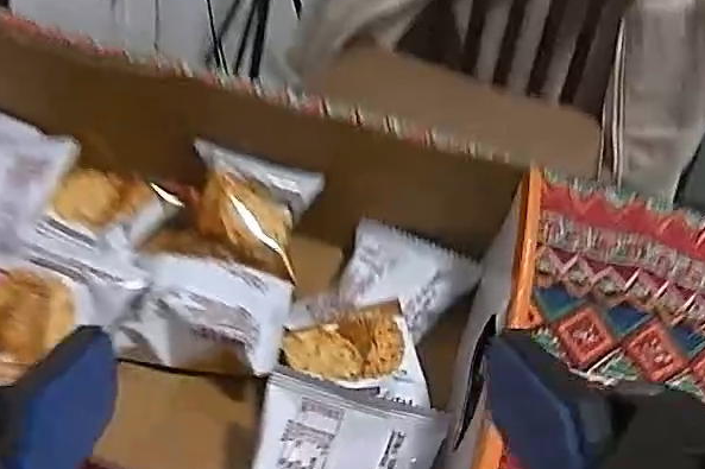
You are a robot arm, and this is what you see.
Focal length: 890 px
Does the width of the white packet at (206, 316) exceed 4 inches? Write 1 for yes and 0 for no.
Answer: 0
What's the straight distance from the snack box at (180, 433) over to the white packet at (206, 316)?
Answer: Close to 1.8 inches.
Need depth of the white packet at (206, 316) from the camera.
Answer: It's 12.8 inches away.
